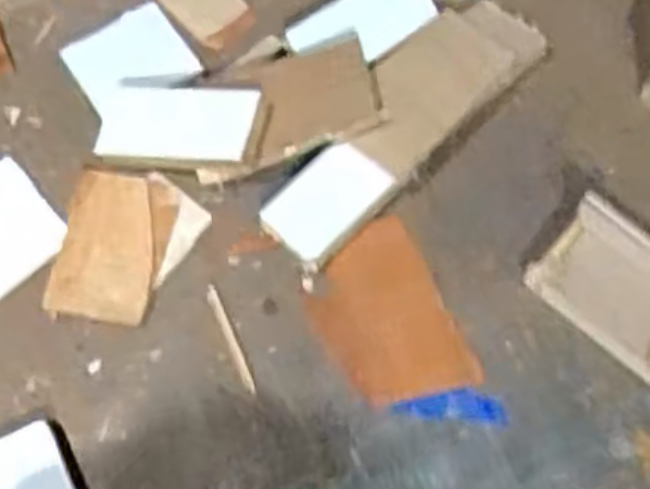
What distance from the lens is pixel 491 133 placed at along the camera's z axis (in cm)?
63.1

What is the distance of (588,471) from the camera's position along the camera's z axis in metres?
0.555

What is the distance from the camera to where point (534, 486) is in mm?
555

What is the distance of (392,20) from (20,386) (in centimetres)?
31.8

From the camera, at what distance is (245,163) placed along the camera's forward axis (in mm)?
611

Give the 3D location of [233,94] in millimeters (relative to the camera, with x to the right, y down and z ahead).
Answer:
(-54, -89, 602)

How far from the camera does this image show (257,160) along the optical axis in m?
0.612

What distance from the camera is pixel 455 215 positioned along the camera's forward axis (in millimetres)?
612

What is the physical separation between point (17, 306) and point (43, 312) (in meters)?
0.017

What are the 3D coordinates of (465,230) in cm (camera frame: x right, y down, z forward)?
(8.4, -0.9, 60.9)

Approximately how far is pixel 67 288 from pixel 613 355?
314mm

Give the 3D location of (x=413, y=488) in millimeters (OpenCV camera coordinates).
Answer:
(48, 130, 555)

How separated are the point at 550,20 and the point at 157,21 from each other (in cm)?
25.7

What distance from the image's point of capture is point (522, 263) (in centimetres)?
60.0

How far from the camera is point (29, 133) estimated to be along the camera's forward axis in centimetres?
64.7

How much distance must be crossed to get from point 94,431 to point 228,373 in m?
0.081

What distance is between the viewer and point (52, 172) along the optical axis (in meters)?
0.634

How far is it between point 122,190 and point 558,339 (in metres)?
0.274
